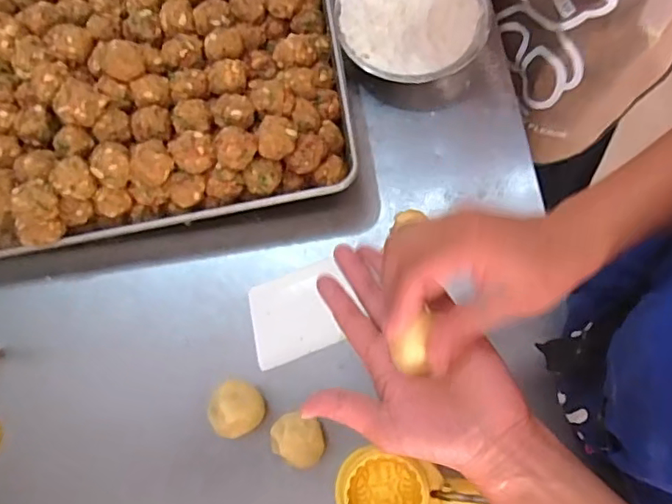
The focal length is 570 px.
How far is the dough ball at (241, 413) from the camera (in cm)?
60.9
